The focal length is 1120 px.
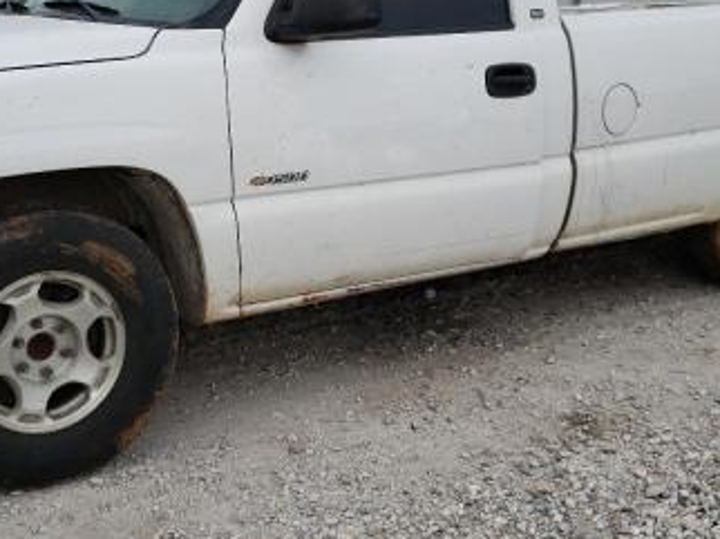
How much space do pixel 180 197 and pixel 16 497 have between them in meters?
1.01

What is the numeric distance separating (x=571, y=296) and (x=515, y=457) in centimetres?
180

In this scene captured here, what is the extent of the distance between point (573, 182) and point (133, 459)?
1937 millimetres

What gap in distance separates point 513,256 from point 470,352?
506mm

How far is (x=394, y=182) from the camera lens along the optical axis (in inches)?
150

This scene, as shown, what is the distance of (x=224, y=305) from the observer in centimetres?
359

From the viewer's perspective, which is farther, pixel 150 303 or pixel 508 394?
pixel 508 394

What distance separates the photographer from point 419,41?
383 centimetres

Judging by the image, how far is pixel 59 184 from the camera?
336 cm

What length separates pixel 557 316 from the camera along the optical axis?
5047mm

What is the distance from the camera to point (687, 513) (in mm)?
3304

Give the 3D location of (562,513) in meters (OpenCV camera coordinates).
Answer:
(0.57, 0.69, 3.30)

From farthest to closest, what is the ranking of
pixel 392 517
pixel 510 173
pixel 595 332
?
pixel 595 332, pixel 510 173, pixel 392 517

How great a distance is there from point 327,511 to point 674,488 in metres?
1.04

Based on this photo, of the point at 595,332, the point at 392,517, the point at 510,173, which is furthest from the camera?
the point at 595,332

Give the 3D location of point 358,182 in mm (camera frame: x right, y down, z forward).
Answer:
(-5, -291, 3722)

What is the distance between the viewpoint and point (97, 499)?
3.32 metres

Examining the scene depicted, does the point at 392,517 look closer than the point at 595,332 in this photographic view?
Yes

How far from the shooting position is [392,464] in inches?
142

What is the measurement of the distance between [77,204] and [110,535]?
3.29 ft

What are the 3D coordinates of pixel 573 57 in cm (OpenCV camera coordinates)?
(79, -79, 421)

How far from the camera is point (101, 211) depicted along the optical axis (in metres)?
3.51

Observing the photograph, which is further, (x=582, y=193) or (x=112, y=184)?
(x=582, y=193)
